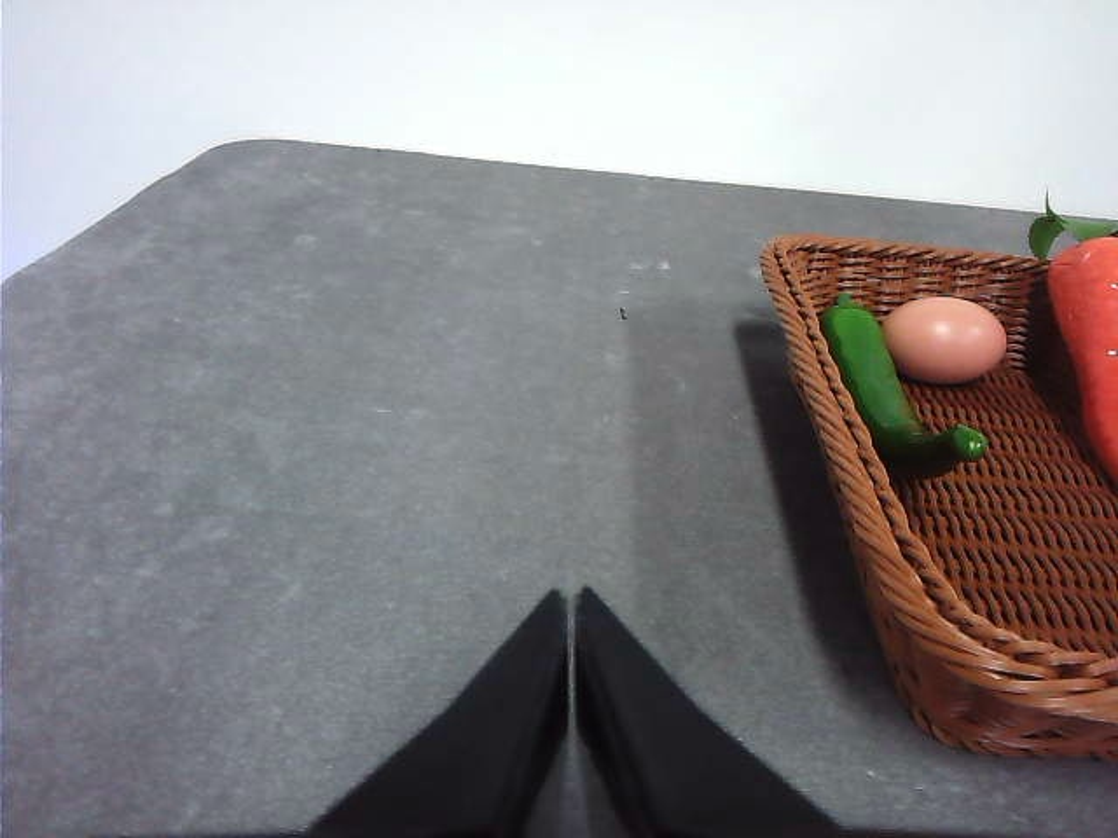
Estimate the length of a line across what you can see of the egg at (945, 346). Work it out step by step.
Actual span: about 4.3 cm
Endpoints: (945, 297), (945, 383)
Apparent span = 383 - 297 = 86 px
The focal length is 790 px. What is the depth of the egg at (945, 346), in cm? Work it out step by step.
Distance from the camera = focal length * actual span / apparent span = 790 * 4.3 / 86 = 39.5 cm
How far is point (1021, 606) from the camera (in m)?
0.287
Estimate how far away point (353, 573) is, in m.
0.285
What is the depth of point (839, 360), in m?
0.372
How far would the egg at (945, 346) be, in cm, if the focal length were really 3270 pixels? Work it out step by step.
Distance from the camera = focal length * actual span / apparent span = 3270 * 4.3 / 86 = 163.5 cm
